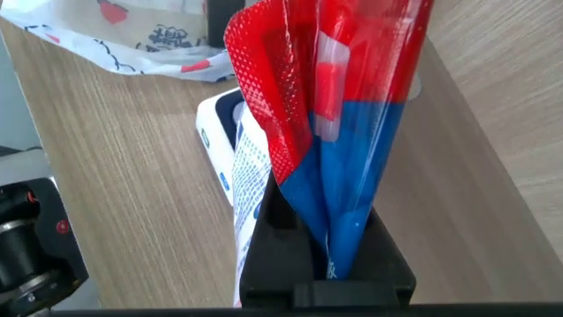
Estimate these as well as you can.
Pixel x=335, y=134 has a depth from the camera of 64 millimeters.
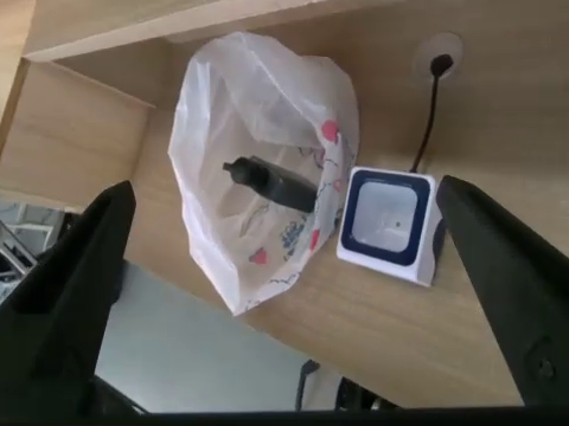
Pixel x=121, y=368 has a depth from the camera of 1882 millimeters.
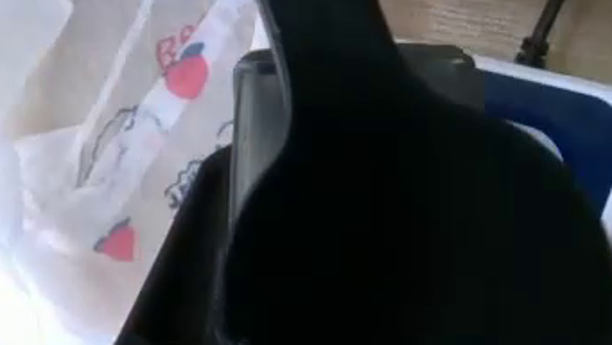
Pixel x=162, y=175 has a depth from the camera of 318 millimeters.
